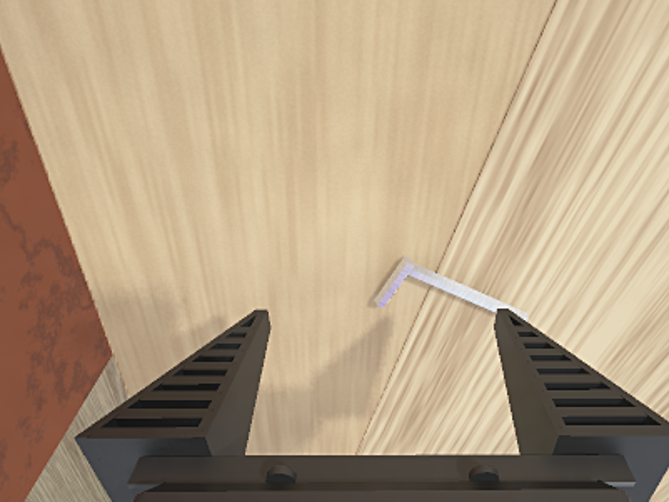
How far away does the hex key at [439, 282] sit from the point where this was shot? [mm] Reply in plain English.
From the lens, the hex key at [439, 282] is about 164 mm away.
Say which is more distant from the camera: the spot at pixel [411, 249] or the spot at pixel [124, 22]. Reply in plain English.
Comparing the spot at pixel [411, 249] with the spot at pixel [124, 22], the object at greater depth is the spot at pixel [411, 249].
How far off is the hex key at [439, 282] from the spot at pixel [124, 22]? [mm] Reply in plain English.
The vector from the spot at pixel [124, 22] to the hex key at [439, 282] has a length of 123 mm.
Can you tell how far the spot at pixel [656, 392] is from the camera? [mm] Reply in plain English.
The distance between the lens and the spot at pixel [656, 392] is 199 mm.
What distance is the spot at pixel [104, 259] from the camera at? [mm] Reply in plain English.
The estimated depth of the spot at pixel [104, 259] from the camera is 174 mm.
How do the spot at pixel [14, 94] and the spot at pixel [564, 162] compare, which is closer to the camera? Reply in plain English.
Of the spot at pixel [14, 94] and the spot at pixel [564, 162], the lower depth value goes to the spot at pixel [564, 162].
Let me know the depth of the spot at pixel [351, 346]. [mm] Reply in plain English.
From the viewpoint of this photo, the spot at pixel [351, 346] is 193 mm away.
